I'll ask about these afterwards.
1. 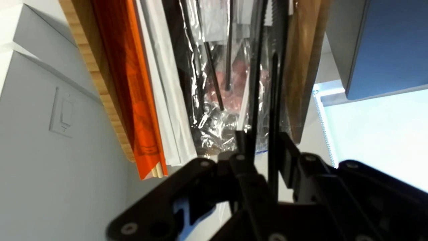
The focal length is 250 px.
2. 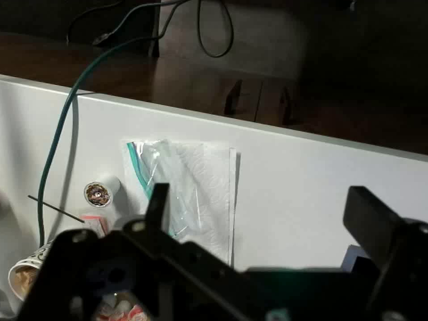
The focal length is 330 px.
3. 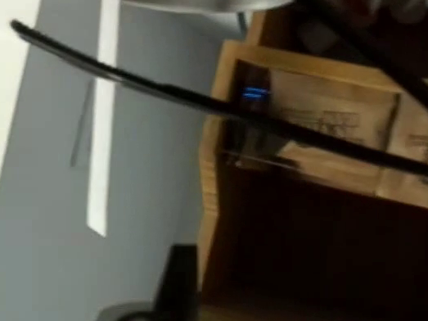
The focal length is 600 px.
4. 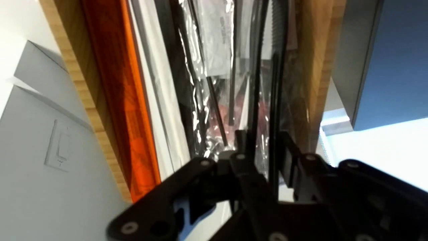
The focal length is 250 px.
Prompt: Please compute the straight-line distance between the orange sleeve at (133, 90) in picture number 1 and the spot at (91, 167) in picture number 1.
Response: 556 millimeters

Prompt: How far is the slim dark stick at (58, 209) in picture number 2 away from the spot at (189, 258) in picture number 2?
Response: 579 millimeters

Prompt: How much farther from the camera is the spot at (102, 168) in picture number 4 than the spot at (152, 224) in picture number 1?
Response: 636 millimeters

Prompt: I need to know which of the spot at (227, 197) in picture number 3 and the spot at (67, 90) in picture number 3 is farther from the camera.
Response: the spot at (67, 90) in picture number 3

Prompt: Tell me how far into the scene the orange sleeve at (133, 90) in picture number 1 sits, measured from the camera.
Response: 201 millimeters

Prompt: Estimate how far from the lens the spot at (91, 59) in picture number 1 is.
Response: 168 millimeters

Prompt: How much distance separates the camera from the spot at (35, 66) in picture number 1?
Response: 542 millimeters

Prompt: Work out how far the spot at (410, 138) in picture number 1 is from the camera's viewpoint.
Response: 779 millimeters

